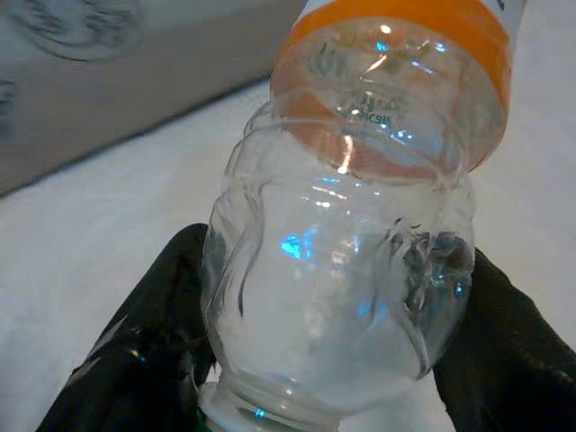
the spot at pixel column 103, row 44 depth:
33.9 cm
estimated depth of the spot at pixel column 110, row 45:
34.2 cm
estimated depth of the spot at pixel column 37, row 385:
22.4 cm
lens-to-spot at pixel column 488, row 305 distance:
6.8 cm
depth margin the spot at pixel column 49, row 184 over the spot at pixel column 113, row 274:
7.7 cm
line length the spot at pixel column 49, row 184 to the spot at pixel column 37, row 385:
19.4 cm
